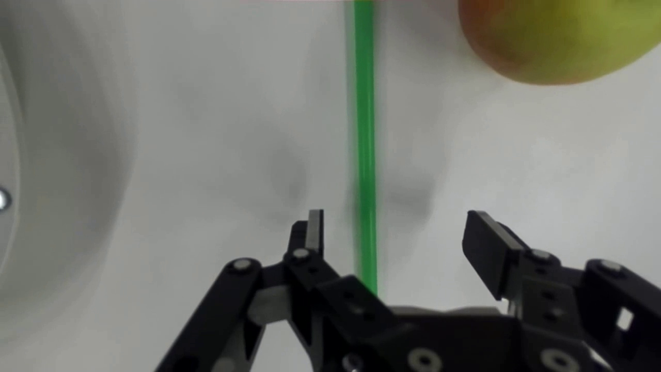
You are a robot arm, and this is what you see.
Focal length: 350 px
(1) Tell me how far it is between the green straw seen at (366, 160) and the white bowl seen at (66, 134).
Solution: 13.6 centimeters.
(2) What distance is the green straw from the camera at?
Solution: 16.9 centimeters.
